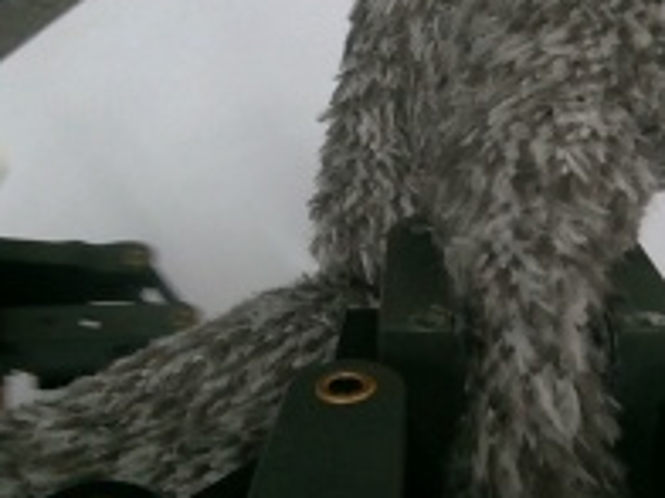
Q1. Which of the point at 361,157 and the cloth at 554,25 is at the greater distance from the camera?
a) the cloth at 554,25 b) the point at 361,157
A1. b) the point at 361,157

Q2. Depth estimate for the point at 408,249, please.
a) 5.0 cm b) 9.4 cm
A2. b) 9.4 cm

Q3. Quick one: depth of the point at 290,55?
a) 117.3 cm b) 18.7 cm c) 34.4 cm d) 63.5 cm
A3. c) 34.4 cm

Q4. How far is the point at 93,299 from me, looking through this camera?
a) 6.0 cm b) 21.6 cm c) 40.8 cm d) 11.4 cm
A4. b) 21.6 cm

Q5. From where this photo was taken, how far away is the point at 564,150?
a) 8.4 cm b) 16.8 cm c) 4.1 cm d) 2.1 cm
A5. a) 8.4 cm

